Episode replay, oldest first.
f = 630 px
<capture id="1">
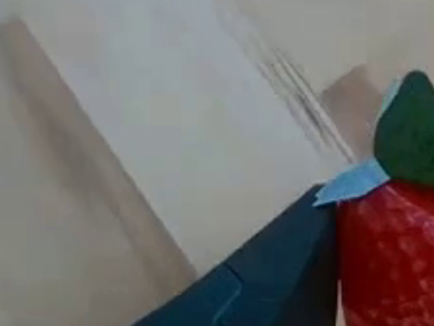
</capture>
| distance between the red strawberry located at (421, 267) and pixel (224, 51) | 7.6cm |
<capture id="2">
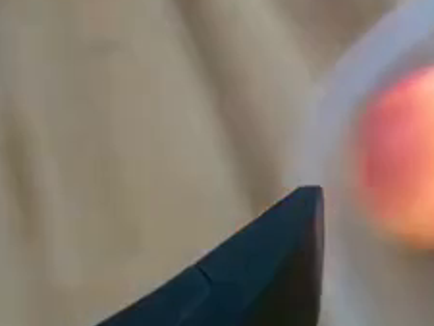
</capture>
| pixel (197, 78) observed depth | 28.6cm |
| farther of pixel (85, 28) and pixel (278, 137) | pixel (85, 28) |
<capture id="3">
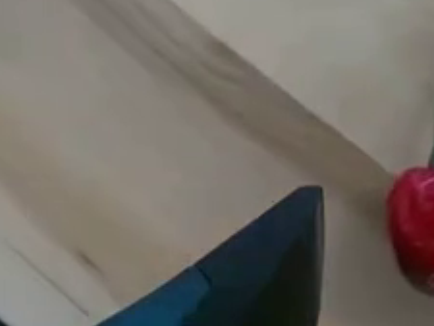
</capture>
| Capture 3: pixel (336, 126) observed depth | 12.1cm |
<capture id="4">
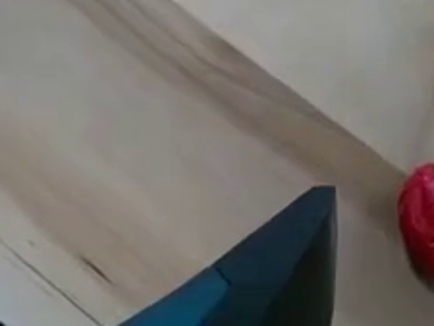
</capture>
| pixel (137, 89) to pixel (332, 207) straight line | 5.3cm |
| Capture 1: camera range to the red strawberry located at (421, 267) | 8.3cm |
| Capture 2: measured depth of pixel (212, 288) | 7.1cm |
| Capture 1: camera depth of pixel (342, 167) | 13.4cm |
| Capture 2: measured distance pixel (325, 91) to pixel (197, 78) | 6.7cm |
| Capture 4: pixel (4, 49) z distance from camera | 14.3cm |
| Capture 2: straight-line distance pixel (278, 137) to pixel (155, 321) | 18.8cm |
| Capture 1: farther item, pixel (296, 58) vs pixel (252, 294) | pixel (296, 58) |
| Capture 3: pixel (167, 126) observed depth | 13.7cm |
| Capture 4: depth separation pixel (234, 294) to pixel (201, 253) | 7.1cm |
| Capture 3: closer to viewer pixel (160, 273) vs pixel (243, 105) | pixel (243, 105) |
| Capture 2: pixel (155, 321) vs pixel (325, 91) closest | pixel (155, 321) |
